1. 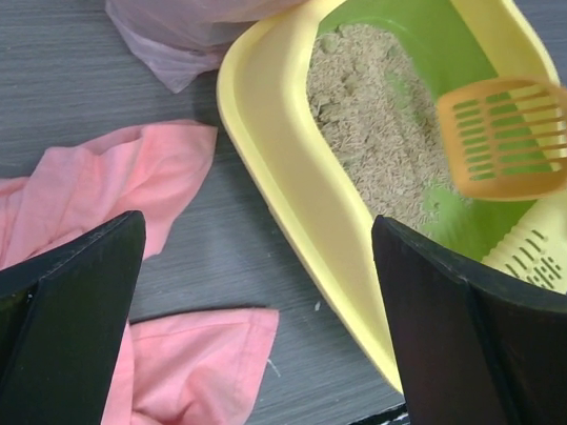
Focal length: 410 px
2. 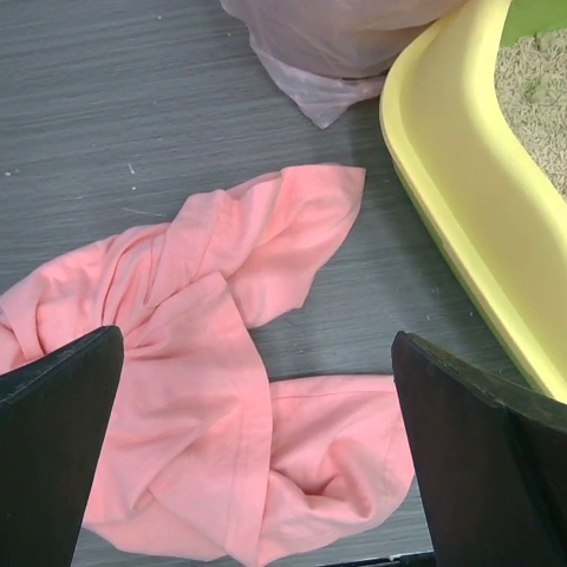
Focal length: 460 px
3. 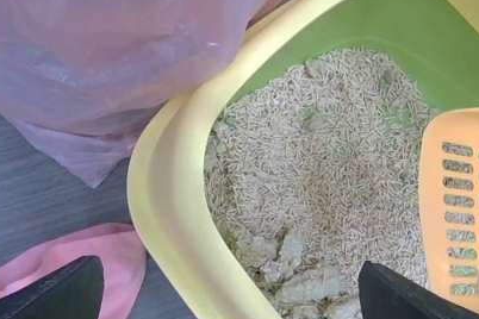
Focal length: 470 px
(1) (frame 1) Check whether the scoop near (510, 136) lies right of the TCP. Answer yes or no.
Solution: Yes
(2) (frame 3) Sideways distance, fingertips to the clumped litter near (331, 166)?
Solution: Looks like 7.7 centimetres right.
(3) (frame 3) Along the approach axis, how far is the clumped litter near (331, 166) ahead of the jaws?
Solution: 18.5 centimetres along the approach axis.
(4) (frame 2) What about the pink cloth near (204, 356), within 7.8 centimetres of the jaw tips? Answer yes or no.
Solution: No
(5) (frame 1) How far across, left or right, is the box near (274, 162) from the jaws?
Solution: Estimate: 0.9 centimetres right.
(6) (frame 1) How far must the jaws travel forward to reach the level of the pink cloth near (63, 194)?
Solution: Approx. 10.3 centimetres.
